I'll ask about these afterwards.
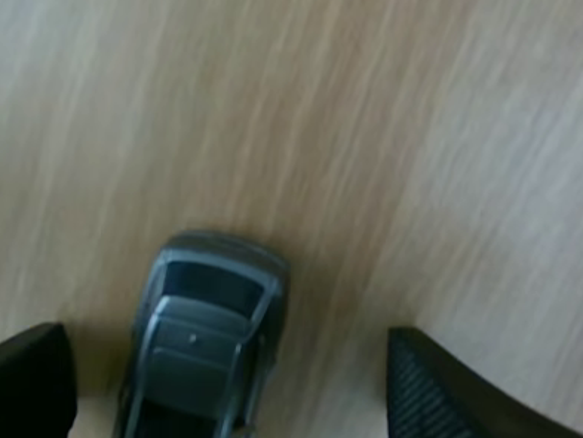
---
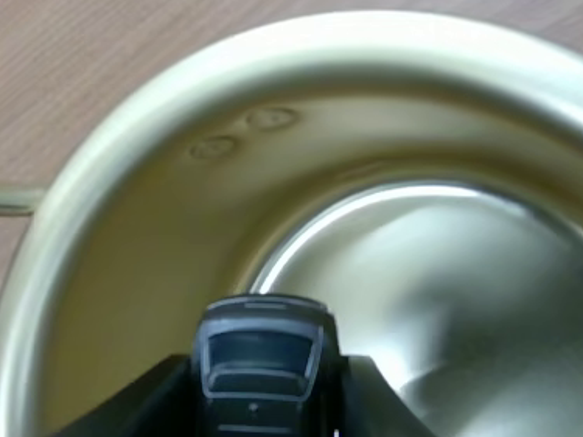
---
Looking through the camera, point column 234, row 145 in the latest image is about 12.6 centimetres away.
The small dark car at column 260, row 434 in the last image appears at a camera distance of 10.1 centimetres.
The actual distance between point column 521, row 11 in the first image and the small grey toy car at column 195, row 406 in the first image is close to 8.9 centimetres.
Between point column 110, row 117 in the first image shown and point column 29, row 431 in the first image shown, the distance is 5.6 centimetres.
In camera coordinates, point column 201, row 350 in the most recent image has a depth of 10.7 centimetres.
